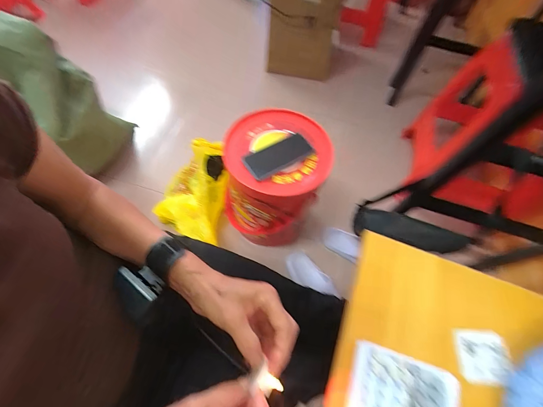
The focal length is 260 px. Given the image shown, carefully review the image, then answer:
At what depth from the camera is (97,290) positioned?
0.28m

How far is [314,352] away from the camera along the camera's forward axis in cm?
46.8

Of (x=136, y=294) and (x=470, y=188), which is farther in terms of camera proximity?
(x=470, y=188)

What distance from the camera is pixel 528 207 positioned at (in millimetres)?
797

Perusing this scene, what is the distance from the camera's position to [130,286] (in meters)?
0.28

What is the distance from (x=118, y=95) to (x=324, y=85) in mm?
1206

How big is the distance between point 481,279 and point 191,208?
26.69 inches

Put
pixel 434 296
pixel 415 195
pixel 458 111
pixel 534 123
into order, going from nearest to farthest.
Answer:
pixel 434 296, pixel 534 123, pixel 415 195, pixel 458 111

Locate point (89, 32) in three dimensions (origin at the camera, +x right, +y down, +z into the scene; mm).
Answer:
(-1003, -944, 1432)

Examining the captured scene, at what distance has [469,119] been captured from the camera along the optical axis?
110.2cm

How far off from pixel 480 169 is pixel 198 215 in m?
0.85

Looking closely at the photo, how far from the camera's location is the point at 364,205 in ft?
2.44

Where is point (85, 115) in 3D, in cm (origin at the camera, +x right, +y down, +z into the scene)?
(-55.9, -26.4, 78.1)

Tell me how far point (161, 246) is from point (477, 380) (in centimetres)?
37.7

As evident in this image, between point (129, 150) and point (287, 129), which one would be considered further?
point (129, 150)

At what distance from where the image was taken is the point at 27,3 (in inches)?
47.20

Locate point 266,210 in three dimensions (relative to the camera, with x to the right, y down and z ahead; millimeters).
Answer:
(-12, 18, 625)

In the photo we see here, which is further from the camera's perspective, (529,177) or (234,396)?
(529,177)

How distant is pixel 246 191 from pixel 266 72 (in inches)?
36.59

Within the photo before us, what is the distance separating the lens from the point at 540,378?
0.26 metres

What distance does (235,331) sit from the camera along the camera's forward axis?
24.7 cm

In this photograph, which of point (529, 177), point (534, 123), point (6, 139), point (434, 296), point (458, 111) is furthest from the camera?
point (458, 111)

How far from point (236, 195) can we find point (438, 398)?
513 millimetres
